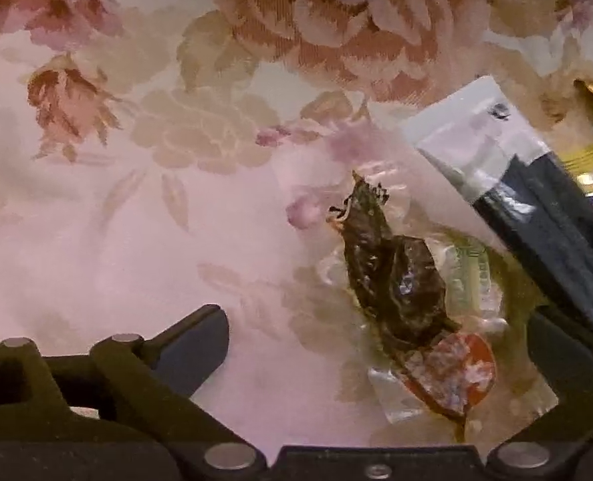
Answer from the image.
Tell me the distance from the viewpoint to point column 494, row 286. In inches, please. approx. 6.2 in
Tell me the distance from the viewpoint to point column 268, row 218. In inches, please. approx. 7.7 in
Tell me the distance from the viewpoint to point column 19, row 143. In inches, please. approx. 7.5 in
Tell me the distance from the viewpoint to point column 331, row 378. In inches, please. approx. 6.5 in
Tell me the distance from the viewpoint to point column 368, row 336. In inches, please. approx. 6.9 in
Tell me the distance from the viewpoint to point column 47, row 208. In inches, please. approx. 7.2 in
